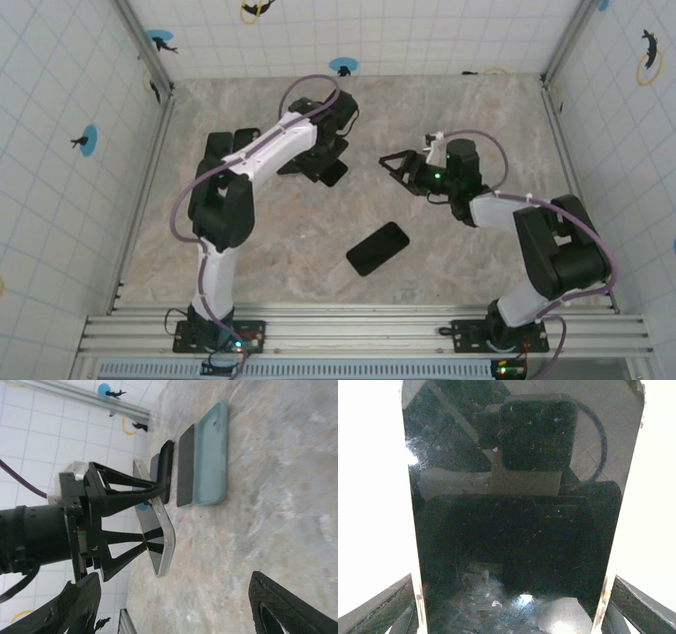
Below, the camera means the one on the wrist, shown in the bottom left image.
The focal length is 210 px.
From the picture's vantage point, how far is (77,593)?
73mm

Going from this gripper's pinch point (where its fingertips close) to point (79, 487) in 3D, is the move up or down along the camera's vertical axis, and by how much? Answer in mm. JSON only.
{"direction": "up", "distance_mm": 52}

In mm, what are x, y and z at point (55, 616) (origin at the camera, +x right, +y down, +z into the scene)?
(-34, 32, 60)

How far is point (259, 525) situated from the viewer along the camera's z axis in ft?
0.711

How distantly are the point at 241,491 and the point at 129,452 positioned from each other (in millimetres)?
613

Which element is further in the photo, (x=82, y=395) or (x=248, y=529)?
(x=82, y=395)

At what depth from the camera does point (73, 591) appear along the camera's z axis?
0.238ft

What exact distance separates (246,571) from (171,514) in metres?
0.234

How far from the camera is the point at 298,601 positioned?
65mm

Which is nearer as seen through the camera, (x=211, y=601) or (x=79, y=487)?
(x=79, y=487)

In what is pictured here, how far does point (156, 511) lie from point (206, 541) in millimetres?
125

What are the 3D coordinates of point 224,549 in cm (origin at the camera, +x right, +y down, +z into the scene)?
(6.8, 5.4, 26.4)

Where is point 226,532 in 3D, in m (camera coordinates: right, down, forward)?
(0.071, 0.032, 0.265)

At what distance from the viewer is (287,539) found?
185 millimetres

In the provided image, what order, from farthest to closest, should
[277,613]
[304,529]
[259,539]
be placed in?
[259,539] > [304,529] > [277,613]

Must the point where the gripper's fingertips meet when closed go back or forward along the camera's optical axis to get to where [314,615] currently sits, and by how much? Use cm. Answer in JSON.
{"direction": "back", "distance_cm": 3.7}

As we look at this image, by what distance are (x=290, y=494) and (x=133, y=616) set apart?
57.6 cm

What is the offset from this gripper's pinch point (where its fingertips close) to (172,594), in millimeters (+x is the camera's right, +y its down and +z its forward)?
(1, 128, 289)

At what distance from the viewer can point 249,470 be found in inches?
9.46

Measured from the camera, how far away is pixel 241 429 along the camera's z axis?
0.862 ft

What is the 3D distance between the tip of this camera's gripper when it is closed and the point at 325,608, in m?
0.130

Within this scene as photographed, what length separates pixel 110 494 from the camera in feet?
0.584

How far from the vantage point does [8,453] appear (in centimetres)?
63.2

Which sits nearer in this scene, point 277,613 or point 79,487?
point 277,613

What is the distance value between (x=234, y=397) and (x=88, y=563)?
28.0 centimetres

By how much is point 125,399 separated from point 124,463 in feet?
0.724

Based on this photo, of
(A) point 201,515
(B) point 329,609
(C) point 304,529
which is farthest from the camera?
(A) point 201,515
